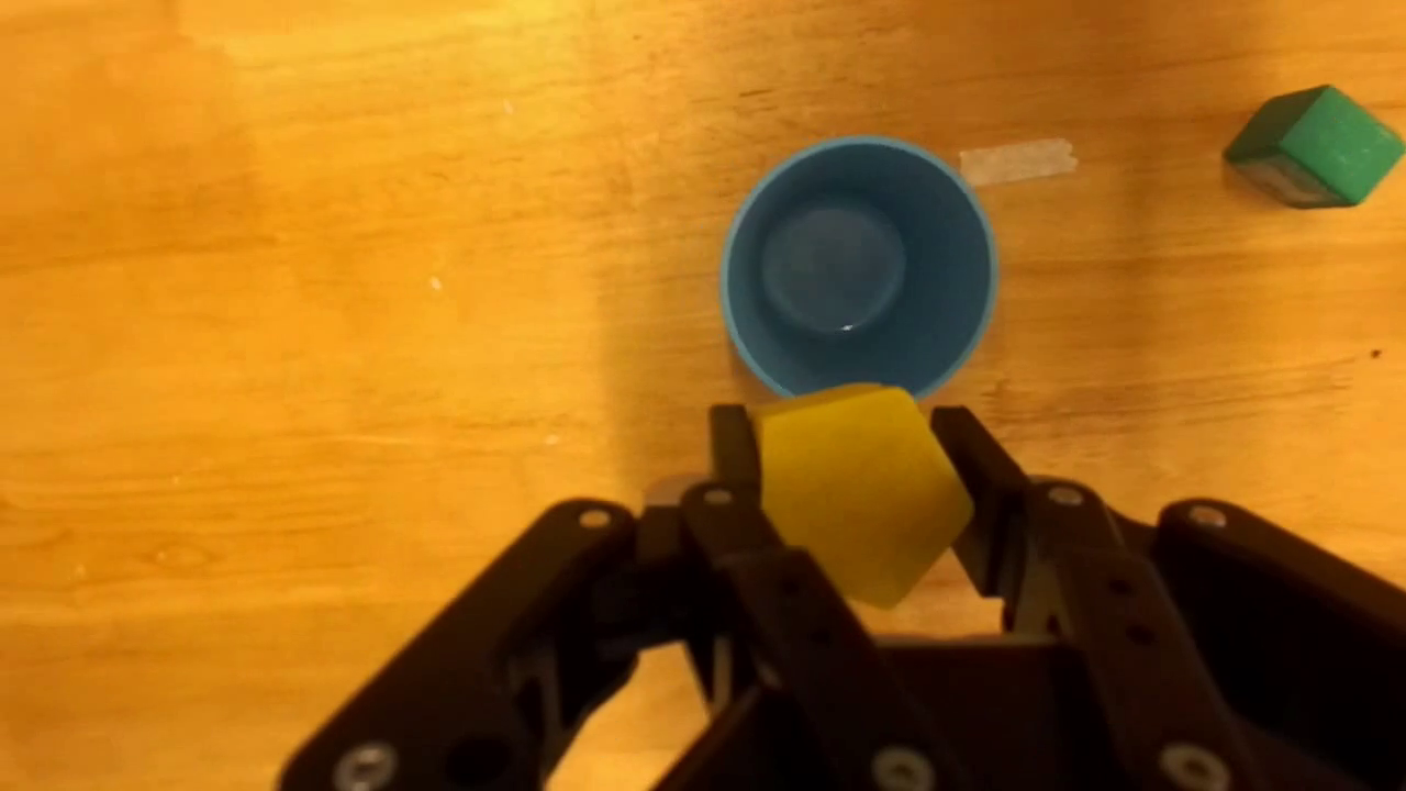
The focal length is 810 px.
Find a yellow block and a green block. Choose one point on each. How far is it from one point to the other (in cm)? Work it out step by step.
Yellow block: at (866, 501), depth ≈ 14.2 cm
Green block: at (1310, 149), depth ≈ 24.5 cm
Difference in the image plane ≈ 18.1 cm
Depth difference = 24.5 - 14.2 = 10.3 cm
Straight-line distance = sqrt(difference in the image plane^2 + depth difference^2) = sqrt(18.1^2 + 10.3^2) = 20.8 cm
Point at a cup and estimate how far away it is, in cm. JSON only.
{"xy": [861, 245], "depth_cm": 28.9}
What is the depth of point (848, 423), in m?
0.144
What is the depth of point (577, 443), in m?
0.315
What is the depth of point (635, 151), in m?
0.292
